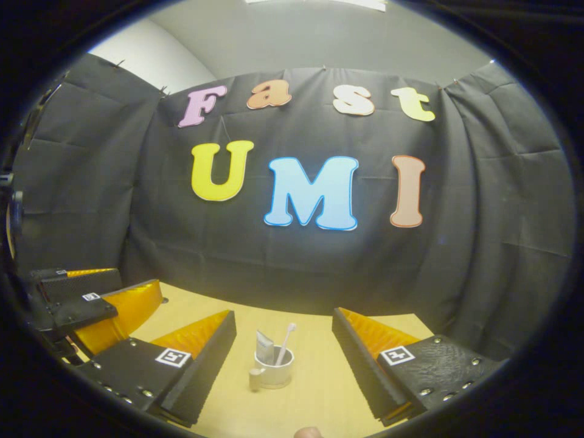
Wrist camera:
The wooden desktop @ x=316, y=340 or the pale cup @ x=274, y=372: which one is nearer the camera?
the pale cup
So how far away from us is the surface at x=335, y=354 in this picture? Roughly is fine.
40 cm
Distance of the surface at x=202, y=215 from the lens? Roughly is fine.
82 cm
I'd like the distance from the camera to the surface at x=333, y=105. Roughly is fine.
76 cm
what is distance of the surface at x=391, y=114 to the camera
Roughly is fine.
71 cm
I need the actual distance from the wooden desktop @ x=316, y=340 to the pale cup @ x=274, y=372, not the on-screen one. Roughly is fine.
24 cm
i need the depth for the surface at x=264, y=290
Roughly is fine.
76 cm
